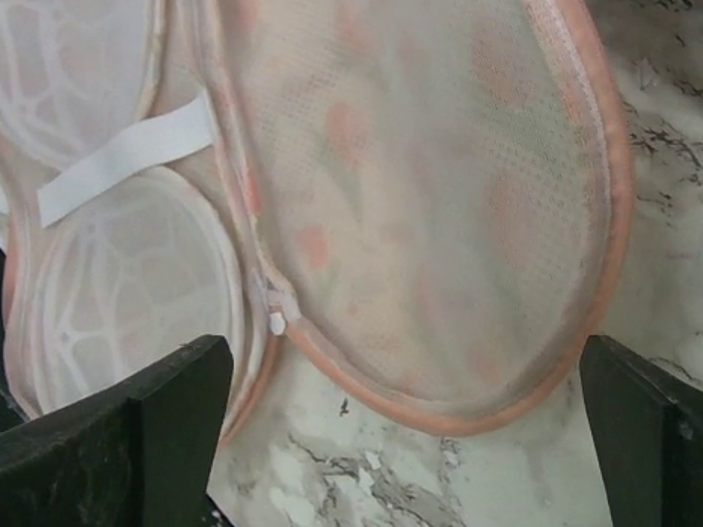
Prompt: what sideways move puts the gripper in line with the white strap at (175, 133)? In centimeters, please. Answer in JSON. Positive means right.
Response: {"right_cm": -11.1}

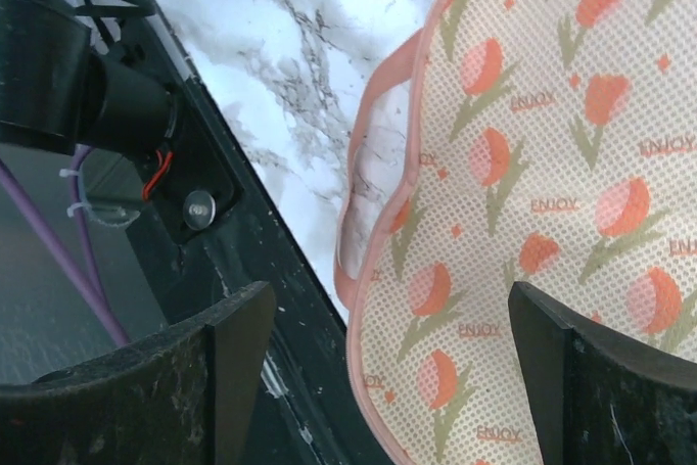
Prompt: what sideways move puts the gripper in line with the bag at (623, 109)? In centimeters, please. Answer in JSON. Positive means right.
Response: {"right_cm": 10.3}

